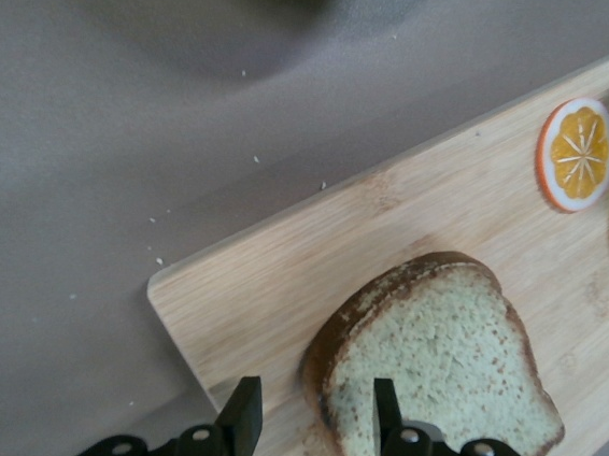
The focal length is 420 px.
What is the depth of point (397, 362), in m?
0.177
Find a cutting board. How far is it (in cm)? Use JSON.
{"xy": [242, 307], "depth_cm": 16.3}
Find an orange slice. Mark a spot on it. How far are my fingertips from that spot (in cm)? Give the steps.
Where the fingertips would meet: at (319, 401), depth ≈ 16.4 cm
Orange slice: at (577, 143), depth ≈ 21.4 cm
Forward = object depth - fingertip depth = 21.4 - 16.4 = 5.0 cm
Right of the fingertips ≈ 13.0 cm
Down from the fingertips ≈ -11.5 cm
Straight-line distance = sqrt(forward^2 + right^2 + down^2) = sqrt(5.0^2 + 13.0^2 + (-11.5)^2) = 18.1 cm
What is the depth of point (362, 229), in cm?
17.8
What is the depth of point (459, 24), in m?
0.196
